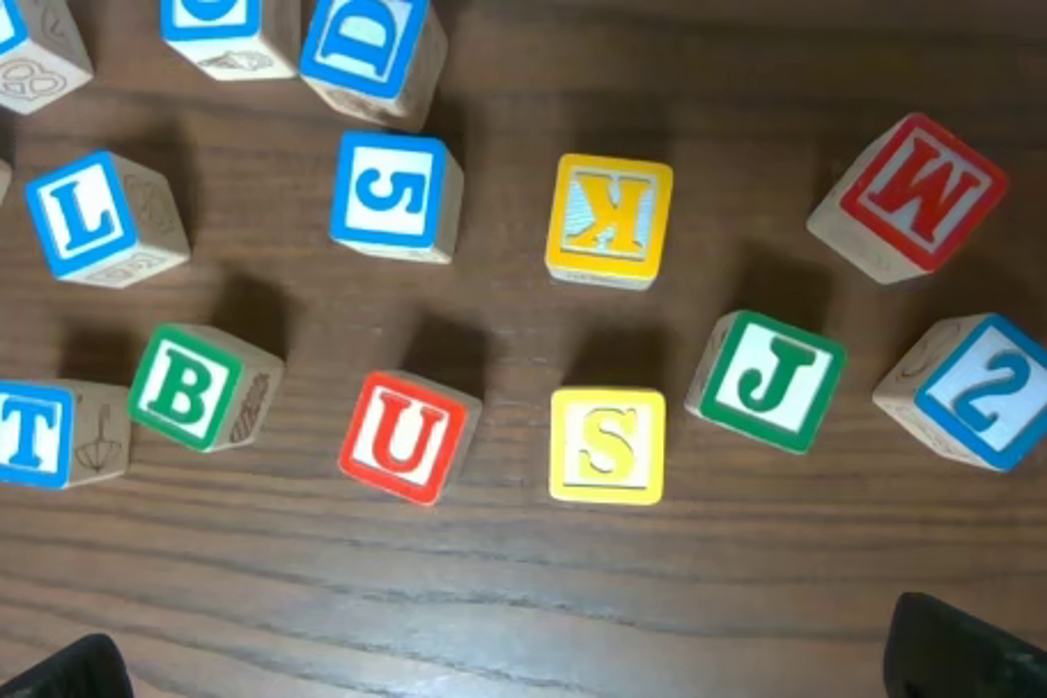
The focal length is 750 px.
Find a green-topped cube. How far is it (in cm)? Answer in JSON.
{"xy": [763, 386], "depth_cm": 19.2}
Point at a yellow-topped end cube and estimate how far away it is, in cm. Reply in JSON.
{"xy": [607, 460], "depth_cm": 19.9}
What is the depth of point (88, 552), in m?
0.257
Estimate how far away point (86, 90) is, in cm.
24.7
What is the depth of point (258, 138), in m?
0.240
